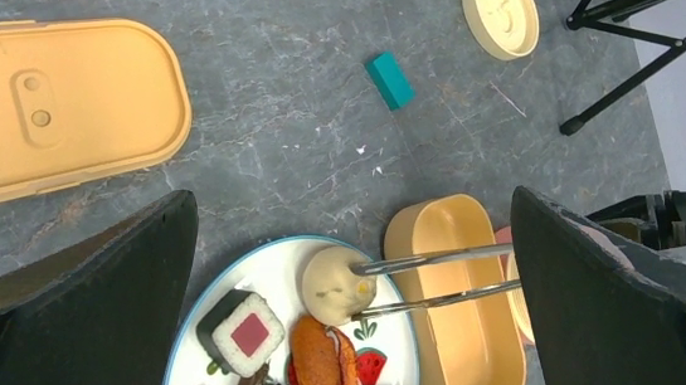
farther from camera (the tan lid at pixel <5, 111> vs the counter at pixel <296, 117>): counter
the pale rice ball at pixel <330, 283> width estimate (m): 0.056
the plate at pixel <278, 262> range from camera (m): 0.389
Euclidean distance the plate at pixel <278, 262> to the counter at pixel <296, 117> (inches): 4.6
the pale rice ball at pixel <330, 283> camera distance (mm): 375
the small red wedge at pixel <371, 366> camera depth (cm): 42.5
